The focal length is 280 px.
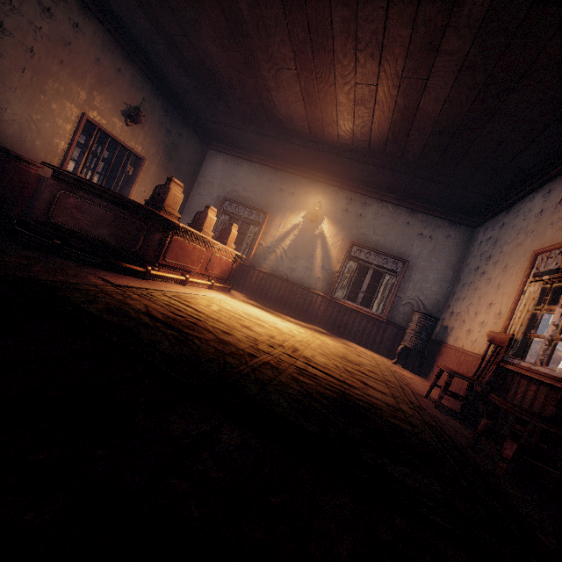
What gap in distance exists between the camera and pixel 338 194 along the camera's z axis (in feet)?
25.5

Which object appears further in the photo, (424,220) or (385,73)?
(424,220)

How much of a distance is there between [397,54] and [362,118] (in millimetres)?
1420

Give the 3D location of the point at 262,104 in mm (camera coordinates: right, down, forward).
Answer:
(-386, -3618, 5746)

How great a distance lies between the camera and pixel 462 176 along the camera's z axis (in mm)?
5438

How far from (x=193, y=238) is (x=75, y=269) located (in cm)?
214

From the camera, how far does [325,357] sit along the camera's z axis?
367 centimetres

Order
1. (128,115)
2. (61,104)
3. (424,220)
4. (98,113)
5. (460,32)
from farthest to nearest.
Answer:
(424,220), (128,115), (98,113), (61,104), (460,32)

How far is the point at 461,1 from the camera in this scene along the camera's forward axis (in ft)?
9.04

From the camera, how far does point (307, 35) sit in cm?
380

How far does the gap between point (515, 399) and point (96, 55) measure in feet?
27.2

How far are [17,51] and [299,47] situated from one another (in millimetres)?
4180

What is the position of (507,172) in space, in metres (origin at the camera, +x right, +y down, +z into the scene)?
(3.88, -1.86, 4.82)

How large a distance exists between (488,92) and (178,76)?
226 inches

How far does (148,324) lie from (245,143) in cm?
710

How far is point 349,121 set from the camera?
5.19 meters

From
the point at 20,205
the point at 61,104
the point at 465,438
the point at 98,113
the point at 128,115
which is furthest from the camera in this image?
the point at 128,115

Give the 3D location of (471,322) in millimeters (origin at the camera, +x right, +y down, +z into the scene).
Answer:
(3428, 752, 5066)

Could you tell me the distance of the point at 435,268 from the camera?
23.0ft

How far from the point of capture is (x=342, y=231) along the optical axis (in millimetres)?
7629

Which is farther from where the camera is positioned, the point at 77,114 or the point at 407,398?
the point at 77,114

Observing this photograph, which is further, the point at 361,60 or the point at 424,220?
the point at 424,220

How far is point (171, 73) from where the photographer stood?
19.6 ft
